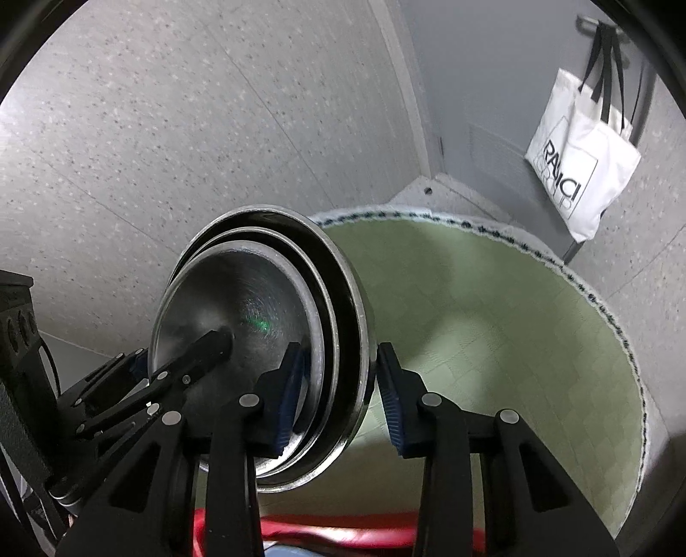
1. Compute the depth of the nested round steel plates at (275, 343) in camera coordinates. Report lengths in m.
0.137 m from the camera.
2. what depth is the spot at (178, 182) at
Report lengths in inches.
25.8 in.
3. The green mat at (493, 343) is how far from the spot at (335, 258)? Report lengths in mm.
Roughly 122 mm.
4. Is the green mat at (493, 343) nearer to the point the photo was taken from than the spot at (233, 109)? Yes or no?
yes
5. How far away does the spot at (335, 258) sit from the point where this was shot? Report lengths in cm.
It's 10.6 cm away.
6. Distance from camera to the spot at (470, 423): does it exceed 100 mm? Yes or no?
no
